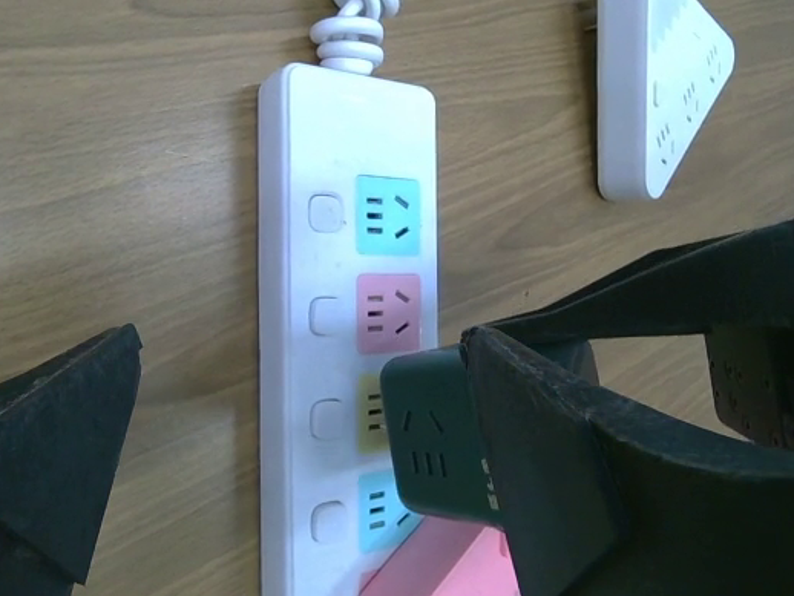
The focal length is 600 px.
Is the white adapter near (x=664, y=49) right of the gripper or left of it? right
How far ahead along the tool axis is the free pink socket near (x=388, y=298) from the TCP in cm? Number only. 7.2
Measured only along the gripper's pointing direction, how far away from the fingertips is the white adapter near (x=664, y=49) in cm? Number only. 23.5
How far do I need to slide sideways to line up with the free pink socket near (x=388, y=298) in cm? right: 3.3
